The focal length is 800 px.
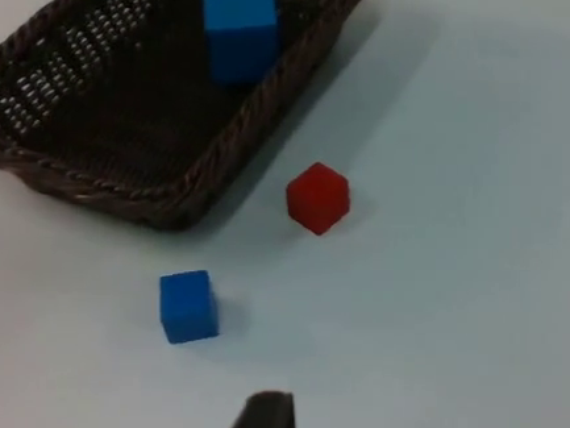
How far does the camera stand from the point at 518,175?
0.533 meters

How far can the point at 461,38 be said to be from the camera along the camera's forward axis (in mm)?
638

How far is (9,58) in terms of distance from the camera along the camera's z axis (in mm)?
551

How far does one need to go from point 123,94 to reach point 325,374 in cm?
27.9

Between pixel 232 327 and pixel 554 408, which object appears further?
pixel 232 327

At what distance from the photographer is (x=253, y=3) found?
0.574m

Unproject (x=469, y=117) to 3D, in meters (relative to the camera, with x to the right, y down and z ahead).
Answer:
(0.133, -0.070, 0.575)

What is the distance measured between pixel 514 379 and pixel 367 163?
0.187 m

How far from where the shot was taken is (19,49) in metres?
0.555

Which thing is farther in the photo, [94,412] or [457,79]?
[457,79]

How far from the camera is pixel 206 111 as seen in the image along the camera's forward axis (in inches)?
23.05

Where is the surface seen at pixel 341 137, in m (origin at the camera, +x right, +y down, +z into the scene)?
(0.040, -0.055, 0.573)

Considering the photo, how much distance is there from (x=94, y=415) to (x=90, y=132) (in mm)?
219

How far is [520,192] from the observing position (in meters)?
0.523

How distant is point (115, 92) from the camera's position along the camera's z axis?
0.607m

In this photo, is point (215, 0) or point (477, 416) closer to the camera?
point (477, 416)

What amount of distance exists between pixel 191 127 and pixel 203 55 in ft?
0.265
